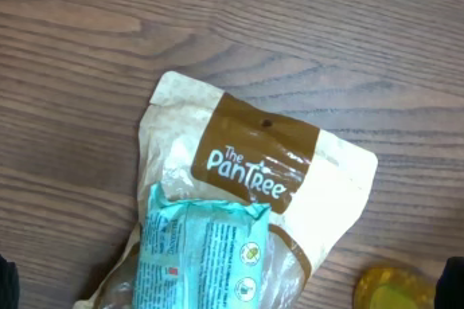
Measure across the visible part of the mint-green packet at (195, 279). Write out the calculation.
Actual span ≈ 7.0 cm
Opposite edges: (137, 273), (260, 287)
Span in pixels = √((260 − 137)² + (287 − 273)²) = 124 px
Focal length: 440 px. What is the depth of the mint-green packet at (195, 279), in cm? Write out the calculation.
Distance = focal length × actual span / span in pixels = 440 × 7.0 / 124 = 24.8 cm
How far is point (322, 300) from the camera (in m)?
0.305
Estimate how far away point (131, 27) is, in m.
0.308
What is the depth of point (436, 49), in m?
0.322
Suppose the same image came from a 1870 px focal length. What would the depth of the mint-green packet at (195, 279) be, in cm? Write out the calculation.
Distance = focal length × actual span / span in pixels = 1870 × 7.0 / 124 = 105.6 cm
